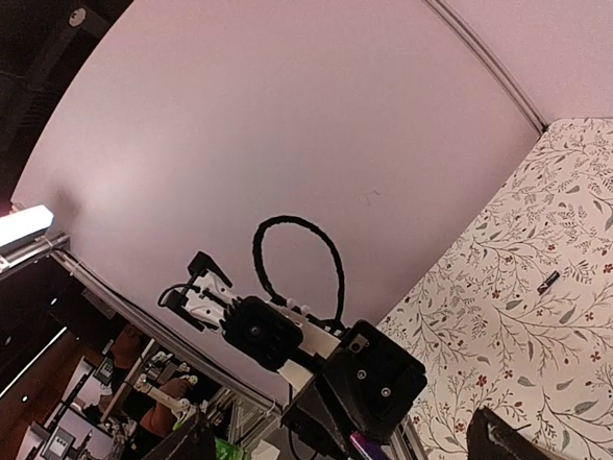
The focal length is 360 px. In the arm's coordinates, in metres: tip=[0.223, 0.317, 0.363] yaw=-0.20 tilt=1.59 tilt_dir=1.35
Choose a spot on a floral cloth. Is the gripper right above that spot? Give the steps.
Floral cloth: at (568, 362)
Going straight down, the gripper lands: below the picture
Gap right in the picture ≈ 0.053 m
Gap up in the picture ≈ 0.219 m
Picture right, in the arm's axes = (cos(yaw), sin(yaw)) = (cos(-0.20), sin(-0.20)) = (0.980, -0.199)
Picture up, in the arm's axes = (-sin(yaw), cos(yaw)) = (0.199, 0.980)
Move = gap right * picture right + gap up * picture up = 0.053 * (0.980, -0.199) + 0.219 * (0.199, 0.980) = (0.096, 0.204) m
Goal = tip + move = (0.223, 0.317) + (0.096, 0.204) = (0.319, 0.521) m
Length of the move = sqrt(0.096^2 + 0.204^2) = 0.225 m
Lined up (within 0.02 m)? 0.225 >= 0.02, so no
